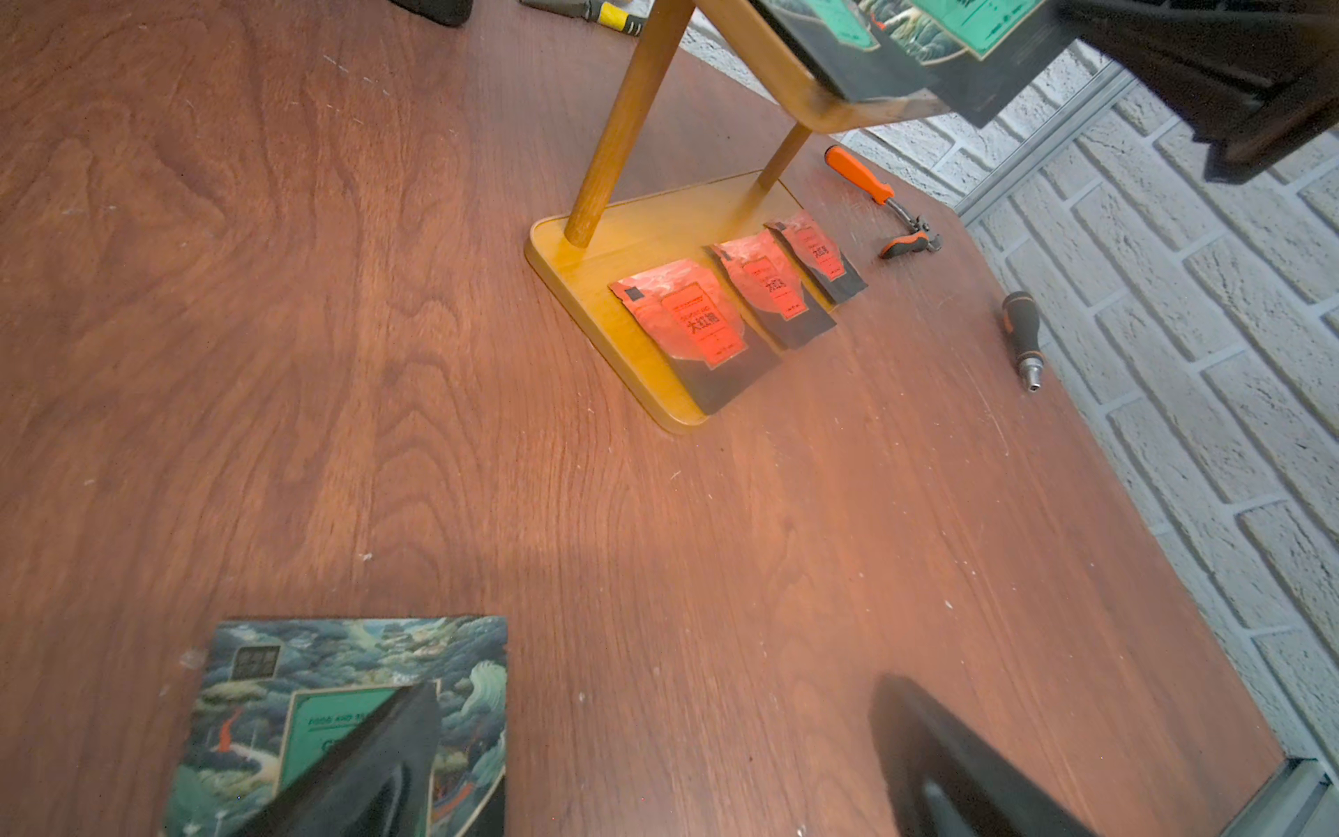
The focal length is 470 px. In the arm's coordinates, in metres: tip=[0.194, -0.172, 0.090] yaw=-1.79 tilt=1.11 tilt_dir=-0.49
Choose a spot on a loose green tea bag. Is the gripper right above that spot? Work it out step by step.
Loose green tea bag: pixel (340, 681)
Where the gripper would land: (537, 719)
Error right in the picture: about -0.061 m
Error up in the picture: about 0.008 m
Picture right, in the arm's axes = (cos(yaw), sin(yaw)) = (cos(-1.79), sin(-1.79)) = (-0.217, -0.976)
Picture up, in the arm's axes = (-sin(yaw), cos(yaw)) = (0.976, -0.217)
Move = error right * picture right + error up * picture up = -0.061 * (-0.217, -0.976) + 0.008 * (0.976, -0.217) = (0.021, 0.058) m
New position = tip + move = (0.194, -0.172) + (0.021, 0.058) = (0.215, -0.114) m
Length of the move = sqrt(0.021^2 + 0.058^2) = 0.062 m
Lined up (within 0.02 m)? 0.062 >= 0.02, so no
